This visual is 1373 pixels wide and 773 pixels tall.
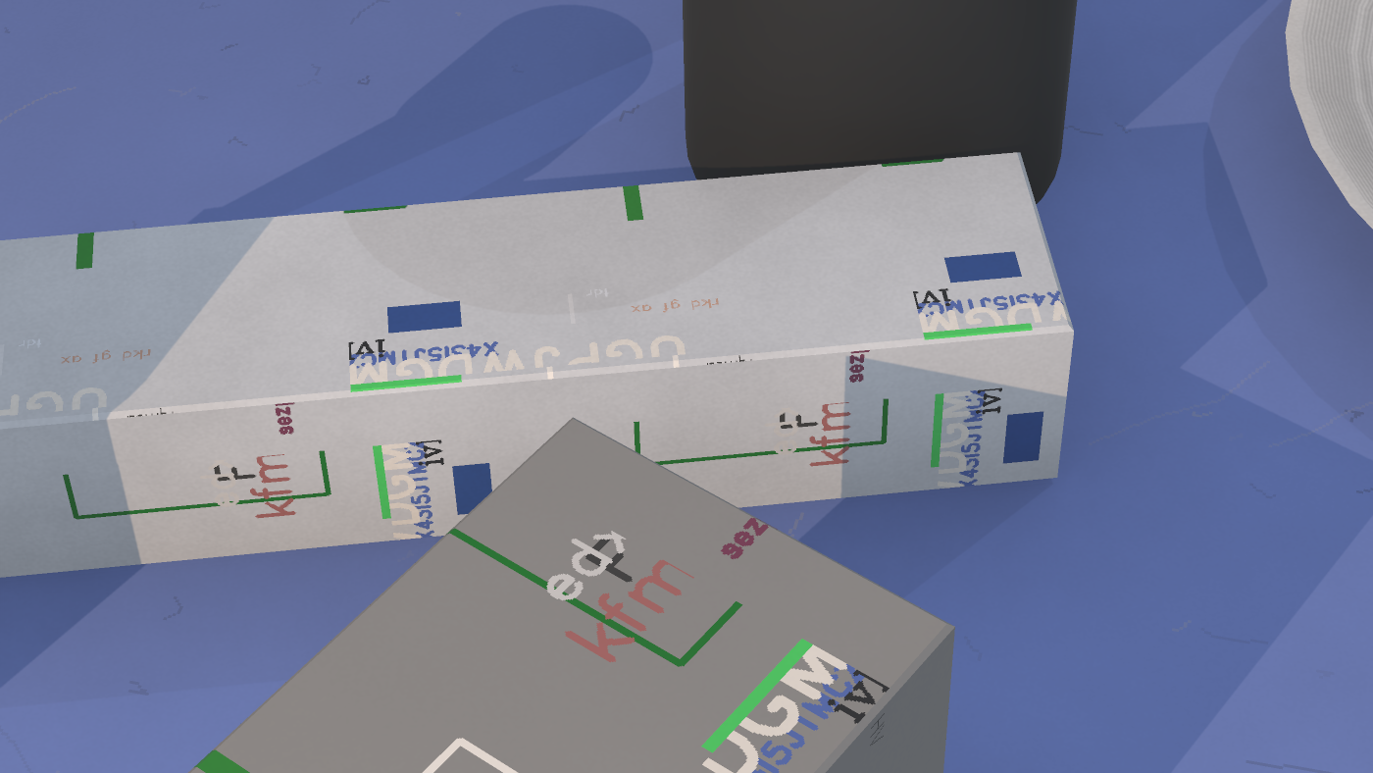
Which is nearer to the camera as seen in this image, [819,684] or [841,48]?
[819,684]

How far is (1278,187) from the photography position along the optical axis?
532 millimetres

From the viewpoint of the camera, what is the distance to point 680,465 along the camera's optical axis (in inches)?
18.36

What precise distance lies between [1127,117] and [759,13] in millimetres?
95

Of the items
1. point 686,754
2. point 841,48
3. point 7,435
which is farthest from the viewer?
point 841,48

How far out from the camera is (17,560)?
1.525 ft

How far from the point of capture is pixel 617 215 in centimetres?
47.5

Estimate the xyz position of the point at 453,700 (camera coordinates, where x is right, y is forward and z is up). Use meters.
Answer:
(-0.030, 0.358, -0.040)

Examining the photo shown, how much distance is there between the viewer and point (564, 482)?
38.4 cm

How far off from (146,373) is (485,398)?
5.5cm

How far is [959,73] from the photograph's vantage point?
19.27 inches

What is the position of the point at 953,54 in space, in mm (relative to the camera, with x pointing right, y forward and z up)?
(46, 486, 58)

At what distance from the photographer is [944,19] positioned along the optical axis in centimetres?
48.0

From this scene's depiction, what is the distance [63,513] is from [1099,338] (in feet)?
0.605

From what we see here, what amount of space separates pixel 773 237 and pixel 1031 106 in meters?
0.066

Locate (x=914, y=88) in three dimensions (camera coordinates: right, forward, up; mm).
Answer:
(40, 490, 52)

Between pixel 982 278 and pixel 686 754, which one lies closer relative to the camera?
pixel 686 754

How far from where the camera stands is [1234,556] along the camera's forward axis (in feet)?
1.532

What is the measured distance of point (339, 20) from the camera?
573mm

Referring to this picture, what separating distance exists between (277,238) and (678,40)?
124mm

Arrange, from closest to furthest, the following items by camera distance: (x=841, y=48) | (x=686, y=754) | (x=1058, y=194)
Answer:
1. (x=686, y=754)
2. (x=841, y=48)
3. (x=1058, y=194)

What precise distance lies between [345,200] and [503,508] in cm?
16.6
